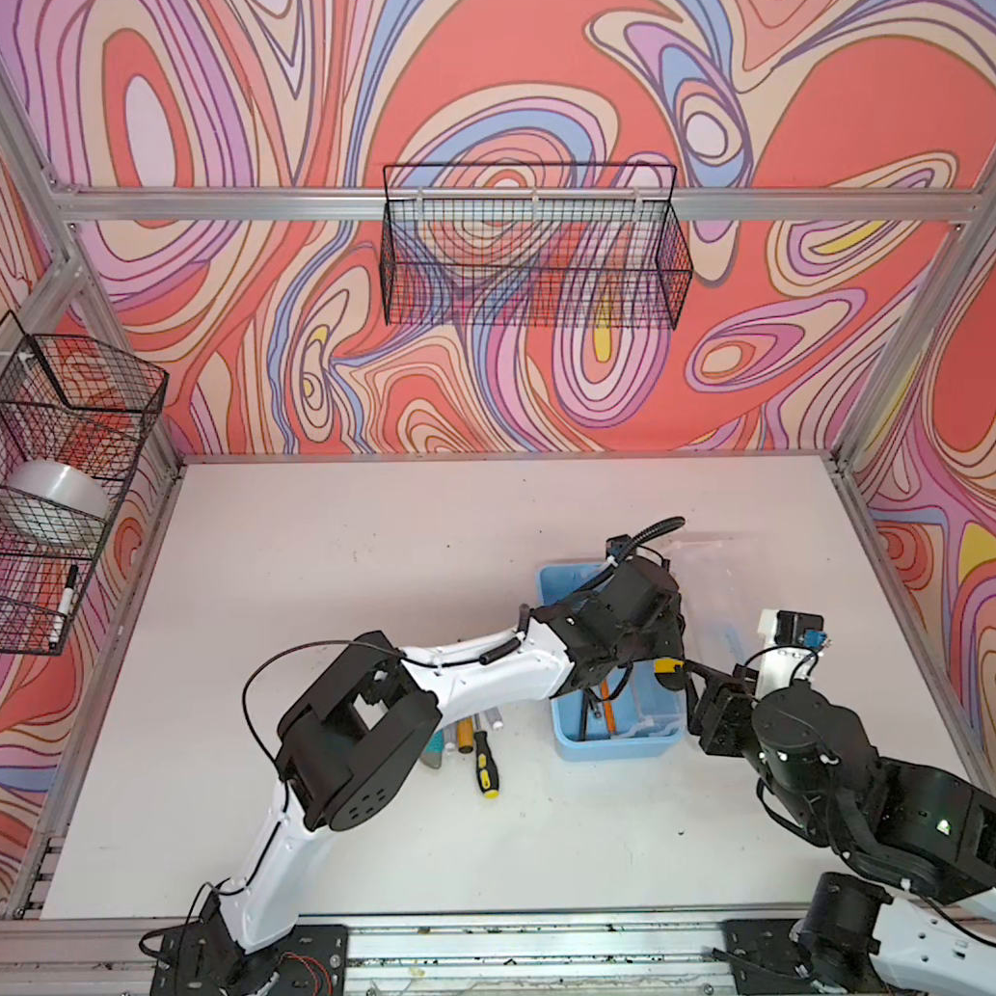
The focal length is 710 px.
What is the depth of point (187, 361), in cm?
112.0
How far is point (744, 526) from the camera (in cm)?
114.7
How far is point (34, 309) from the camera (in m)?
0.879
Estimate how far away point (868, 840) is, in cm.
50.2
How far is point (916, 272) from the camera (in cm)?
102.4
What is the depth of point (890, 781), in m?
0.549
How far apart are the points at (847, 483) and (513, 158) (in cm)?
82.0
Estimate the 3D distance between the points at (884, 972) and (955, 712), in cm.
50.0
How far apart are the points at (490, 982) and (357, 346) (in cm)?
87.0
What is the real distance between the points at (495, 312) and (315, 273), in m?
0.270
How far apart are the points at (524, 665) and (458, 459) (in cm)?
70.8
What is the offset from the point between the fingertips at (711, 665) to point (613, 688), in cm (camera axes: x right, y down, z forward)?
-8.6, 4.1, 7.3
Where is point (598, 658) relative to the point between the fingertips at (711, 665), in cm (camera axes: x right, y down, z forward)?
-12.3, -1.5, -3.9
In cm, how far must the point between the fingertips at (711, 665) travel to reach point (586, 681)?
14.0
